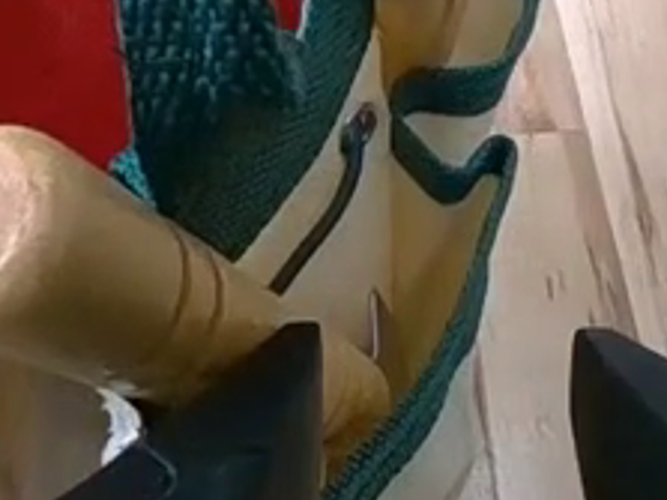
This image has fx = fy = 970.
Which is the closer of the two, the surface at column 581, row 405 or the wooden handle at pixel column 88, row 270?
the wooden handle at pixel column 88, row 270

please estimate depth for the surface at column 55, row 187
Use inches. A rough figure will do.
3 inches

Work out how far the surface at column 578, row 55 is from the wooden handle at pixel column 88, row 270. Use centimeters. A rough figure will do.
27 centimeters

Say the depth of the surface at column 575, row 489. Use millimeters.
240 millimeters

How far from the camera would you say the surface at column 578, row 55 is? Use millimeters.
326 millimeters

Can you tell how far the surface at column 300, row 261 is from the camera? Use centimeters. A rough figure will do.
12 centimeters

